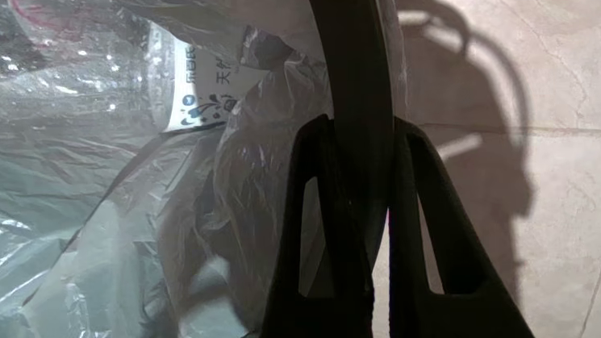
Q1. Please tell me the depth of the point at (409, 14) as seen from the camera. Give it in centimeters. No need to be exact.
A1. about 41 cm

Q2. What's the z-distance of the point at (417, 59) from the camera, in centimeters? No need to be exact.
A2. about 43 cm

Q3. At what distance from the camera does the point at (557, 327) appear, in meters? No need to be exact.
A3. about 0.55 m

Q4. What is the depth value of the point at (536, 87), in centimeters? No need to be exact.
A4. about 43 cm

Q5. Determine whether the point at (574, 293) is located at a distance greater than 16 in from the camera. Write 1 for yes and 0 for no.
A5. 1

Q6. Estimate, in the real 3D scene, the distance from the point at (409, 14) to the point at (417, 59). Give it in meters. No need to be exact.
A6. about 0.04 m

